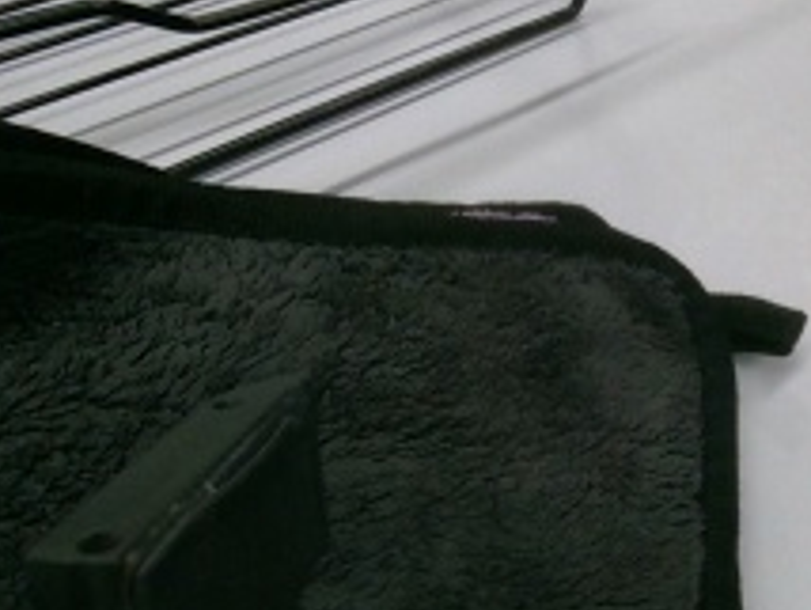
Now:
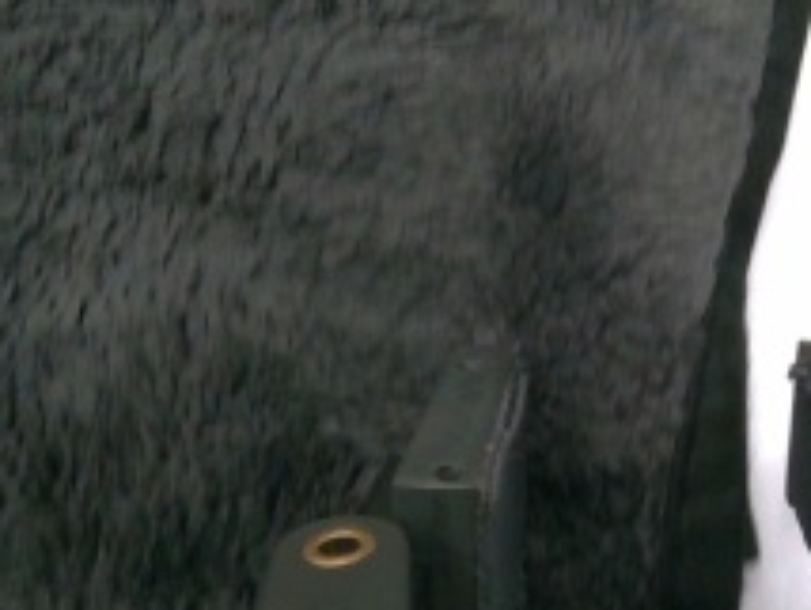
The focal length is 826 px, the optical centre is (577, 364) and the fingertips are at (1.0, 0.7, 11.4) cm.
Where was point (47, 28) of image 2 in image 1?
[33, 438]
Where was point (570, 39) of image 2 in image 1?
[531, 444]
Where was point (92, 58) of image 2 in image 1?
[73, 465]
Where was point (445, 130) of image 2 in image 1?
[415, 533]
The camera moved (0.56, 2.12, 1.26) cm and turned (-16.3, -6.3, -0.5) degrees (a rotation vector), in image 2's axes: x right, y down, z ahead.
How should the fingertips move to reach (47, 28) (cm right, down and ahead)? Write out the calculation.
In image 1: (33, 438)
Lens distortion: small
Without the rotation = (33, 438) rotated by (16.3, 6.3, 0.5) degrees = (148, 199)
Shift in y = 199 − 28 = 171 px
Pixels from centre = 199 − 364 = -165 px
Depth = (focal length × move down − pixels from centre × move ahead) / shift = (826 × 2.12 − (-165) × 1.26) / 171 = (1751.12 − (-207.9)) / 171 = 1959.02 / 171 = 11.5 cm
Right of the camera = (x − centre x) × depth / focal length = (47 − 577) × 11.5 / 826 = -7.4 cm
Down from the camera = (y − centre y) × depth / focal length = (28 − 364) × 11.5 / 826 = -4.7 cm
Offset = (right, down, depth) − fingertips = (-7.4, -4.7, 11.5) − (1.0, 0.7, 11.4) = (-8.4, -5.4, 0.1) cm
Between the fingers? no
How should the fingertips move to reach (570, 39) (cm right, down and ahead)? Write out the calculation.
In image 1: (531, 444)
Lens distortion: small
Without the rotation = (531, 444) rotated by (16.3, 6.3, 0.5) degrees = (623, 207)
Shift in y = 207 − 39 = 168 px
Pixels from centre = 207 − 364 = -157 px
Depth = (focal length × move down − pixels from centre × move ahead) / shift = (826 × 2.12 − (-157) × 1.26) / 168 = (1751.12 − (-197.82)) / 168 = 1948.94 / 168 = 11.6 cm
Right of the camera = (x − centre x) × depth / focal length = (570 − 577) × 11.6 / 826 = -0.1 cm
Down from the camera = (y − centre y) × depth / focal length = (39 − 364) × 11.6 / 826 = -4.6 cm
Offset = (right, down, depth) − fingertips = (-0.1, -4.6, 11.6) − (1.0, 0.7, 11.4) = (-1.1, -5.3, 0.2) cm
Between the fingers? no
